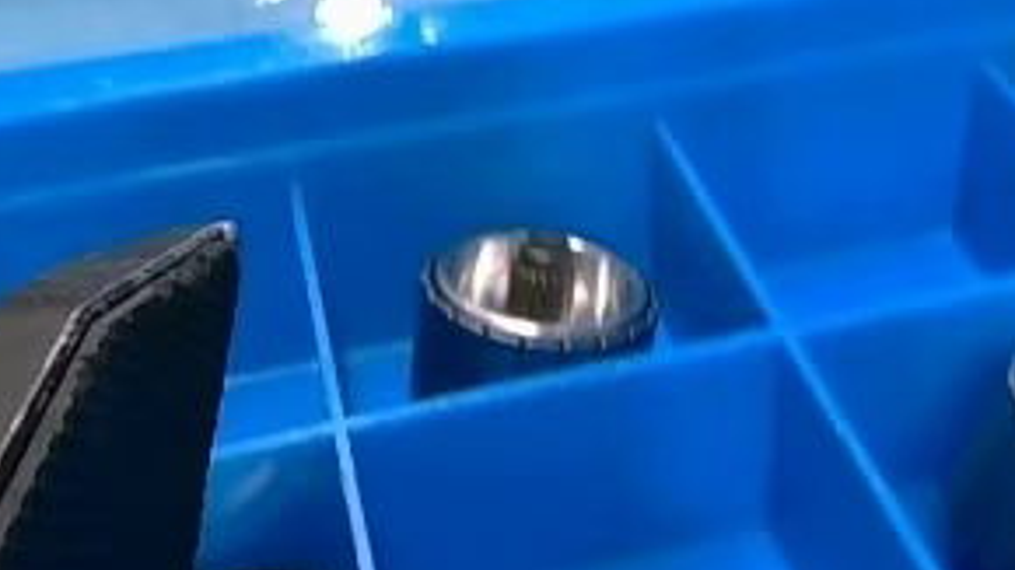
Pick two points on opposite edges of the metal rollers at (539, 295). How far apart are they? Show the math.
Real size ≈ 3.1 cm
Opposite edges: (415, 324), (640, 273)
Apparent size = √((640 − 415)² + (324 − 273)²) = 231 px
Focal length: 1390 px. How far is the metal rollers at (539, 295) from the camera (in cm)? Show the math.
Distance from the camera = focal length × real size / apparent size = 1390 × 3.1 / 231 = 18.7 cm
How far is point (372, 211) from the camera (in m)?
0.196
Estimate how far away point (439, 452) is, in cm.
16.3
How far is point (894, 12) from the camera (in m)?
0.206
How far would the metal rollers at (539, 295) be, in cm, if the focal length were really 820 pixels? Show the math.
Distance from the camera = focal length × real size / apparent size = 820 × 3.1 / 231 = 11.0 cm
